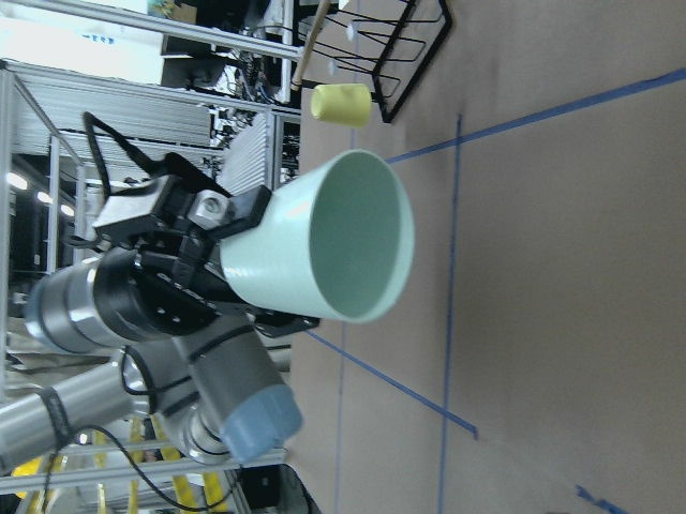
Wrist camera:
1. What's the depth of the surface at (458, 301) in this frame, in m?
0.710
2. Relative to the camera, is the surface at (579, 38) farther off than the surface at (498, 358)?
No.
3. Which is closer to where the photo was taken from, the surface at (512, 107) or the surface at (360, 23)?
surface at (512, 107)
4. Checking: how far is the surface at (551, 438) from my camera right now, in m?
0.540
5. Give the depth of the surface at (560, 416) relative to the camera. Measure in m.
0.530
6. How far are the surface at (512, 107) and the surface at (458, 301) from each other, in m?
0.271
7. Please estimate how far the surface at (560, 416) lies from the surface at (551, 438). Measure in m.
0.030
